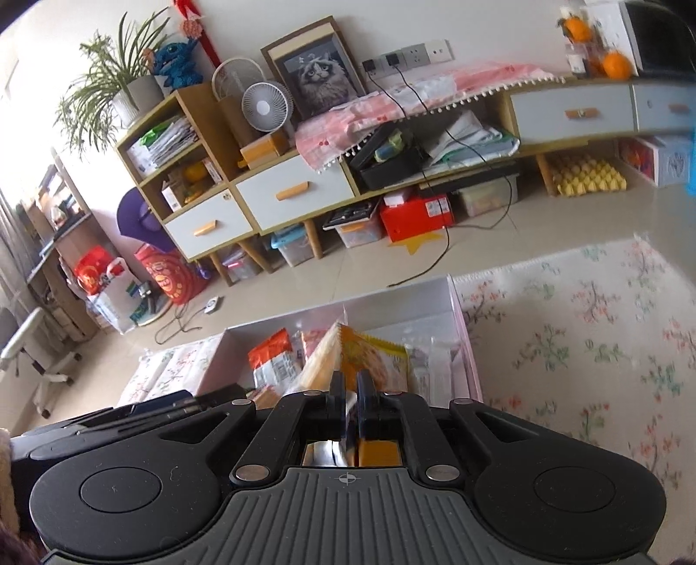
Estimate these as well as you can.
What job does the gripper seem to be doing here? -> It seems to be picking up or placing packets in a box.
What's the depth to the orange-and-white packet at (272, 361)? -> 284 mm.
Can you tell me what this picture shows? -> A black gripper is over an open box of packets on a flower-patterned tabletop, with low cabinets, a plant, a fan and a framed animal picture in the room behind.
What's the distance to the floral cloth at (587, 348) from the camera position? -> 203 mm.
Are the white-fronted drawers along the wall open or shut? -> Shut
